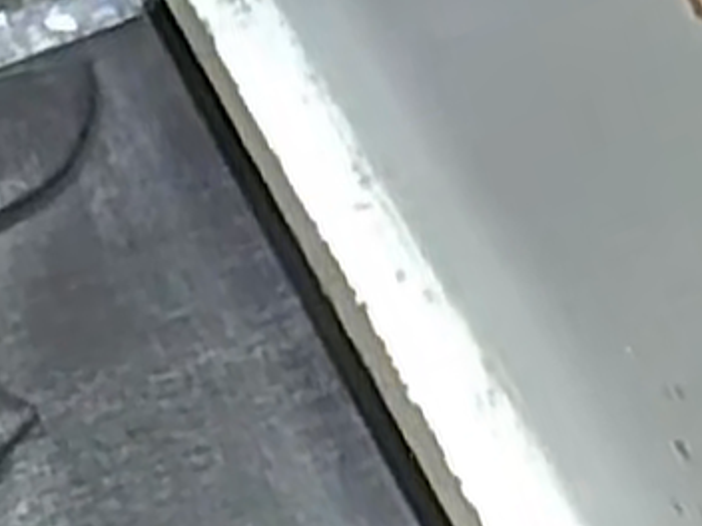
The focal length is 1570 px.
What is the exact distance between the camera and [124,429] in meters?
0.564

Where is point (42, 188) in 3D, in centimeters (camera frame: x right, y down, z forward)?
(-12.2, -3.0, 61.3)

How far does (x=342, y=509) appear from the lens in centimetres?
55.3

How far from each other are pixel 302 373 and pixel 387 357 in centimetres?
10.3

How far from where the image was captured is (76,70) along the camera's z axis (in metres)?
0.642

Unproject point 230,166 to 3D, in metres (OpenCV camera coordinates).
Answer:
(-0.048, -0.038, 0.623)

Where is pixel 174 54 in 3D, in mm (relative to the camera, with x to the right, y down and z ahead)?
(-74, -87, 649)

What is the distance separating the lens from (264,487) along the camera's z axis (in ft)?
1.822

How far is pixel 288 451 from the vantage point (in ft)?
1.848

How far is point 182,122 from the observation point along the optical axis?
63.4 centimetres

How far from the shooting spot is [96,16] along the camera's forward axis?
2.157 ft

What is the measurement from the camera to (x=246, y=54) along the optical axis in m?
0.541

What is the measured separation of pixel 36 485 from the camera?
54.8cm
